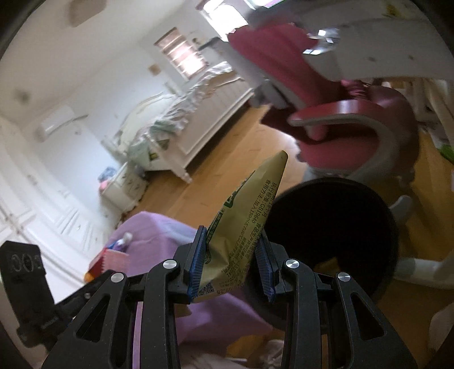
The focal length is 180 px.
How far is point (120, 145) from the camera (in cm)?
297.8
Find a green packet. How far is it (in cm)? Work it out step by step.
Position in the image: (235, 230)
Opposite edges: (215, 217), (260, 234)
Span in pixels = sqrt((260 - 215)**2 + (234 - 217)**2) = 48 px
True span ~ 3.2 cm
Depth = focal length * true span / span in pixels = 180 * 3.2 / 48 = 12.0 cm
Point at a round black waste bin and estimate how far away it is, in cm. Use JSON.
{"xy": [322, 219], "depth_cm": 37.5}
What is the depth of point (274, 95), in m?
0.44
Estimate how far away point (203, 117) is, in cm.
185.3
